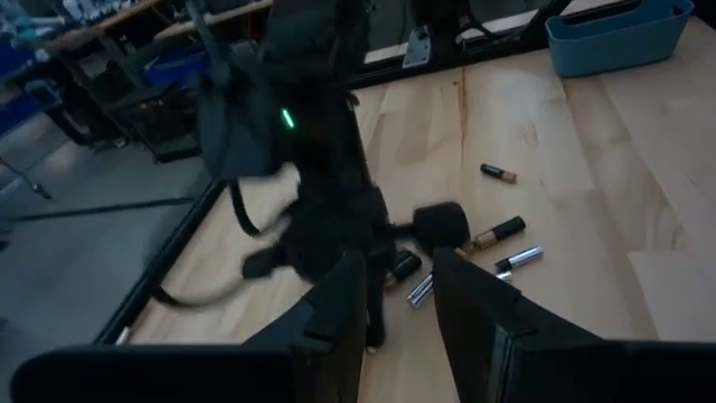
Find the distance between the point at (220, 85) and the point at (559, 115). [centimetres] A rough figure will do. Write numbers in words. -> forty-two centimetres
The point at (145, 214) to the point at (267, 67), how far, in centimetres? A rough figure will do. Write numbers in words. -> two hundred sixty centimetres
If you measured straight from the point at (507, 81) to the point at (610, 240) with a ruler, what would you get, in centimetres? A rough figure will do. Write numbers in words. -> thirty-three centimetres
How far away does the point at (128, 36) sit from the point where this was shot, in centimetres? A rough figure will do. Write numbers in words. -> three hundred sixteen centimetres
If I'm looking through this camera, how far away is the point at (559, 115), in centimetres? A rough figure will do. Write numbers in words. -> forty-six centimetres
